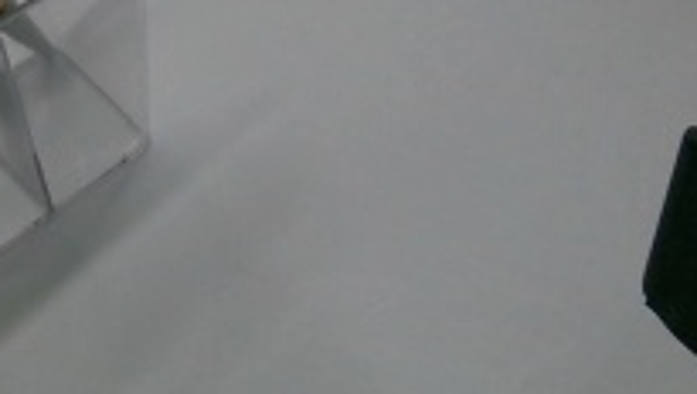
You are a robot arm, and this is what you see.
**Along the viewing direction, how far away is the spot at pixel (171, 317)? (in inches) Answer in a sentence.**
The spot at pixel (171, 317) is at a depth of 8.3 in.

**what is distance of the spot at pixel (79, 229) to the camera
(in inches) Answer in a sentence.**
The spot at pixel (79, 229) appears at a camera distance of 8.7 in.

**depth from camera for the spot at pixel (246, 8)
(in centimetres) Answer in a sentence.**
The spot at pixel (246, 8) appears at a camera distance of 27.9 cm.

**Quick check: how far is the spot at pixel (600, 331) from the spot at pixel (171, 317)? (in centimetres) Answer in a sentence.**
The estimated distance from the spot at pixel (171, 317) to the spot at pixel (600, 331) is 13.1 cm.

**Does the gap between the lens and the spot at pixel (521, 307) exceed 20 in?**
no

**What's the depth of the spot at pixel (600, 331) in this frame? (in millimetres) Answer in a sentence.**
From where the picture was taken, the spot at pixel (600, 331) is about 238 mm away.

